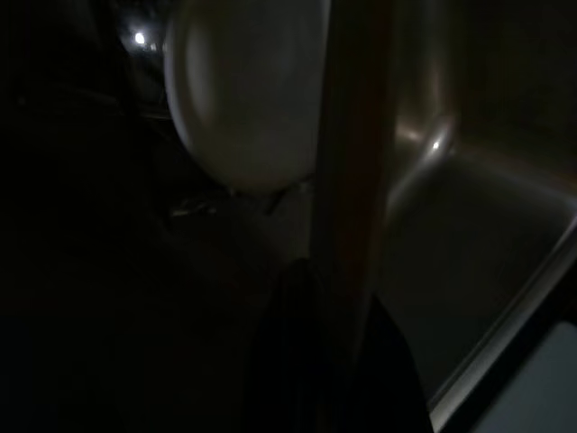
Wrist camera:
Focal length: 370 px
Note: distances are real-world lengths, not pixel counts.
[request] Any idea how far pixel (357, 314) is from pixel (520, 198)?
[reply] 415 mm
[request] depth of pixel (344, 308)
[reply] 66 mm
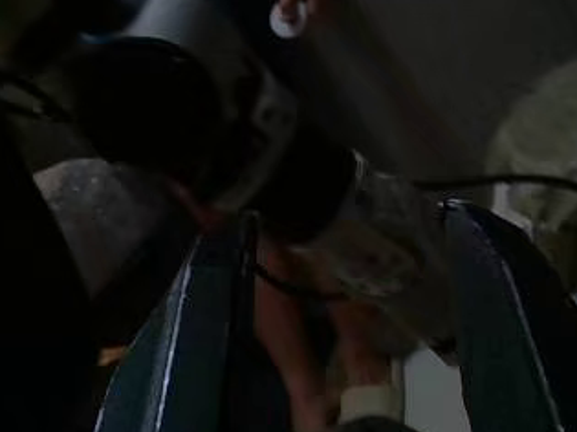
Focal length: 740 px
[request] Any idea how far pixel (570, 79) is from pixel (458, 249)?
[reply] 841 mm
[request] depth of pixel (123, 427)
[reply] 77 mm
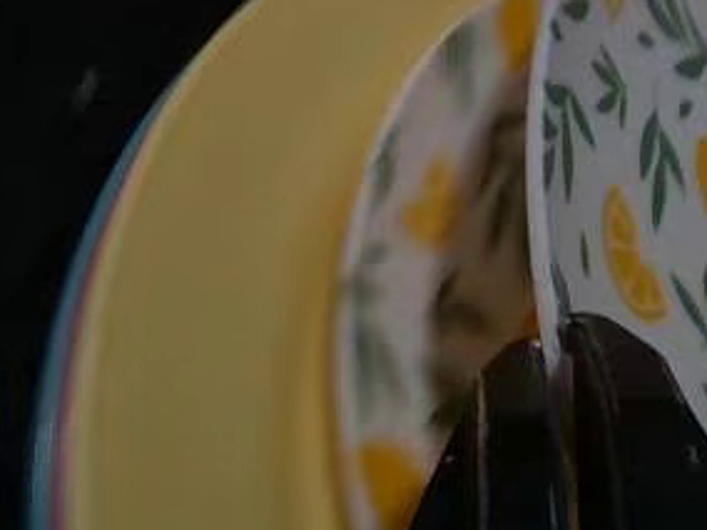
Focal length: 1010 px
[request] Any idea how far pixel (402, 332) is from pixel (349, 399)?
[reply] 14 mm
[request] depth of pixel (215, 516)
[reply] 112 mm
